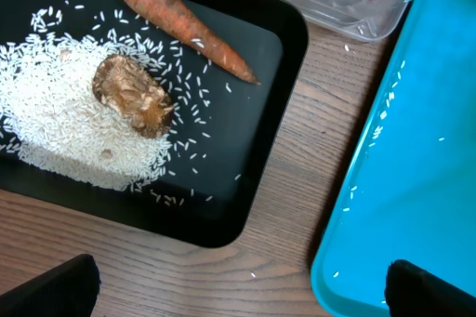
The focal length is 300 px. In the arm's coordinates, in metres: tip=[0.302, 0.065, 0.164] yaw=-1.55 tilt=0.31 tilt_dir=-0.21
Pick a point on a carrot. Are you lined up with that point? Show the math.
Carrot: at (165, 10)
Spot straight below the gripper: (227, 174)
Error right in the image ≈ -0.045 m
Error up in the image ≈ 0.124 m
Image right, in the arm's axes = (cos(yaw), sin(yaw)) = (cos(-1.55), sin(-1.55)) = (0.021, -1.000)
Image up, in the arm's axes = (-sin(yaw), cos(yaw)) = (1.000, 0.021)
Move = error right · image right + error up · image up = -0.045 · (0.021, -1.000) + 0.124 · (1.000, 0.021) = (0.123, 0.048) m
Target = tip + move = (0.302, 0.065) + (0.123, 0.048) = (0.425, 0.113) m
Length of the move = √(0.123² + 0.048²) = 0.132 m
Lined up (within 0.02 m)? 0.132 ≥ 0.02, so no
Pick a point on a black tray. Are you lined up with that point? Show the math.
Black tray: at (257, 22)
Spot straight below the gripper: (227, 174)
Error right in the image ≈ 0.024 m
Error up in the image ≈ 0.123 m
Image right, in the arm's axes = (cos(yaw), sin(yaw)) = (cos(-1.55), sin(-1.55)) = (0.021, -1.000)
Image up, in the arm's axes = (-sin(yaw), cos(yaw)) = (1.000, 0.021)
Move = error right · image right + error up · image up = 0.024 · (0.021, -1.000) + 0.123 · (1.000, 0.021) = (0.124, -0.021) m
Target = tip + move = (0.302, 0.065) + (0.124, -0.021) = (0.426, 0.044) m
Length of the move = √(0.124² + (-0.021)²) = 0.126 m
Lined up (within 0.02 m)? 0.126 ≥ 0.02, so no
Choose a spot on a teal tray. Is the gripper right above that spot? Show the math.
Teal tray: at (438, 208)
Spot straight below the gripper: (227, 174)
Error right in the image ≈ 0.197 m
Error up in the image ≈ -0.034 m
Image right, in the arm's axes = (cos(yaw), sin(yaw)) = (cos(-1.55), sin(-1.55)) = (0.021, -1.000)
Image up, in the arm's axes = (-sin(yaw), cos(yaw)) = (1.000, 0.021)
Move = error right · image right + error up · image up = 0.197 · (0.021, -1.000) + (-0.034) · (1.000, 0.021) = (-0.030, -0.198) m
Target = tip + move = (0.302, 0.065) + (-0.030, -0.198) = (0.272, -0.133) m
Length of the move = √((-0.030)² + (-0.198)²) = 0.200 m
Lined up (within 0.02 m)? 0.200 ≥ 0.02, so no
